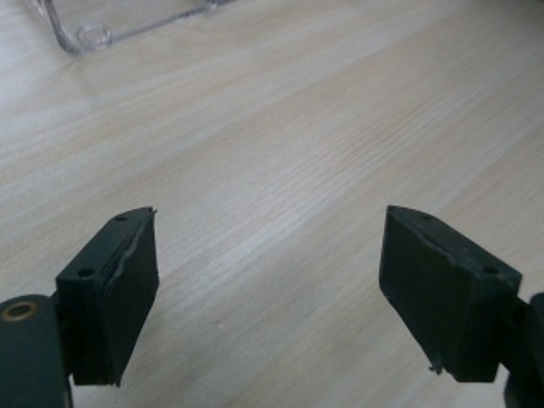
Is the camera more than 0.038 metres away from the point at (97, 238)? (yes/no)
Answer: yes
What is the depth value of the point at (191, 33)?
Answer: I'd say 0.187 metres.
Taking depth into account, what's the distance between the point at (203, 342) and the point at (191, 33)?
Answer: Around 0.152 metres, point to point.
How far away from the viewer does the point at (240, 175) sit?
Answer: Somewhere near 0.149 metres.
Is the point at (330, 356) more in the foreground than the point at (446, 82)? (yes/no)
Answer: yes
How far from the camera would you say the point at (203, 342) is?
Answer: That's 0.115 metres.
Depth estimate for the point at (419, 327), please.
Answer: I'd say 0.085 metres.
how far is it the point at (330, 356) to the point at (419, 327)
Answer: About 0.045 metres, straight-line.
